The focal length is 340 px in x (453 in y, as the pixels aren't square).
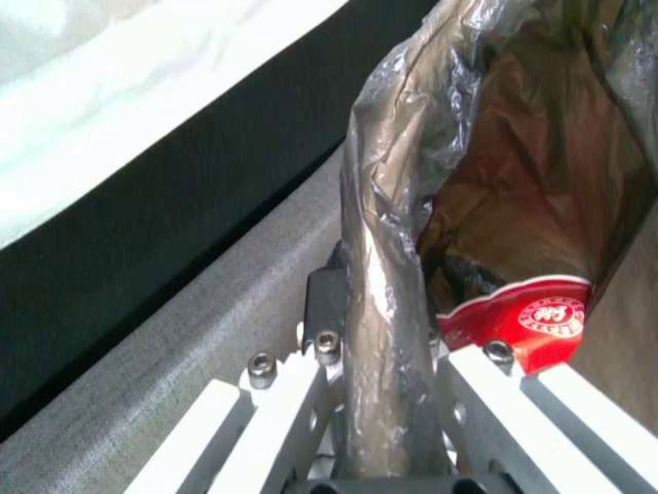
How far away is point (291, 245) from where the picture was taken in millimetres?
286

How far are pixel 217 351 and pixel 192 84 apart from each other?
153 millimetres

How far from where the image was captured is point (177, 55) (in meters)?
0.12

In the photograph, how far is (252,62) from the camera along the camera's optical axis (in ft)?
0.47

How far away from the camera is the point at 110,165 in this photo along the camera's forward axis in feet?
0.39

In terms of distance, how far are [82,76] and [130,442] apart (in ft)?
0.63

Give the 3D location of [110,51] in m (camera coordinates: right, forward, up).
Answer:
(-0.065, 0.100, 0.044)

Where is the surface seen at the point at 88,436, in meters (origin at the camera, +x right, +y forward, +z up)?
(-0.169, 0.236, -0.097)

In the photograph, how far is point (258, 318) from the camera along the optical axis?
0.853ft

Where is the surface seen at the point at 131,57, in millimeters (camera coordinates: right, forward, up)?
(-62, 106, 45)

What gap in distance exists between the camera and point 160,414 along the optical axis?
22.5cm

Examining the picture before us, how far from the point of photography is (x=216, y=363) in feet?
0.79

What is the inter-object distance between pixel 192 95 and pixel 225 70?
0.02 meters

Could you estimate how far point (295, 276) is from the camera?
28.4 cm

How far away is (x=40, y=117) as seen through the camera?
95 mm
